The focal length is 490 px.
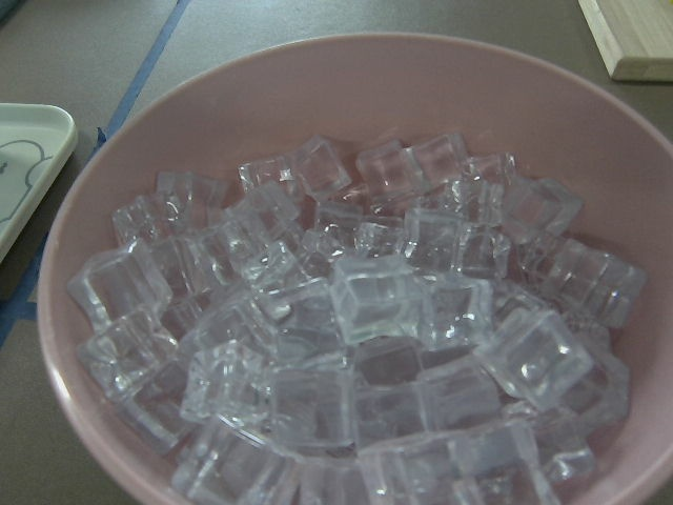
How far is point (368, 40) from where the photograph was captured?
0.694 feet

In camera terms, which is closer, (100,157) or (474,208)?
(100,157)

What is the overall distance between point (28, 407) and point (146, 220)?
11.1 cm

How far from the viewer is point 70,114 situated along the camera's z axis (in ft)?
1.12

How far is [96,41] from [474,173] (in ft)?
1.12

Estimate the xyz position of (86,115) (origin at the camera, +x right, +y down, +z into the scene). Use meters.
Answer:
(-0.174, -0.098, 0.340)

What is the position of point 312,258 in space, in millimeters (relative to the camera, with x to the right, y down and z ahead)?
(-10, 1, 193)

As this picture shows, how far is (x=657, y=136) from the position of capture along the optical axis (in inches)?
6.48

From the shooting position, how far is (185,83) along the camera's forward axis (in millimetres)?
197

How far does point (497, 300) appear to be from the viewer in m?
0.18

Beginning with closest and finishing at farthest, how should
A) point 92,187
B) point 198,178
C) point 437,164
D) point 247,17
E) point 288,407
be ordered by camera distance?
point 288,407
point 92,187
point 198,178
point 437,164
point 247,17

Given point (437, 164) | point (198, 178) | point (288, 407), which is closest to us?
point (288, 407)

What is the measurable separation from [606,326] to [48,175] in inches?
11.92

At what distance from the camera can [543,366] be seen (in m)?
0.15

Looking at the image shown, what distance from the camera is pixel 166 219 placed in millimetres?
186

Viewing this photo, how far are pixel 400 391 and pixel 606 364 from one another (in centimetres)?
6.9

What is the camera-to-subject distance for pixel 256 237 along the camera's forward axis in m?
0.20

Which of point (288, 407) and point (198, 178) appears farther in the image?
point (198, 178)

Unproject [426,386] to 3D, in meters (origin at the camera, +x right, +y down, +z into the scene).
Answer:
(0.027, 0.040, 0.148)

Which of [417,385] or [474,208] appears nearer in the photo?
[417,385]

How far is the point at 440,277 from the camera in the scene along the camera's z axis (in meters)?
0.17

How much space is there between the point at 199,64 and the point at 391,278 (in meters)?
0.29

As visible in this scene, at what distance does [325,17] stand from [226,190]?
266 mm
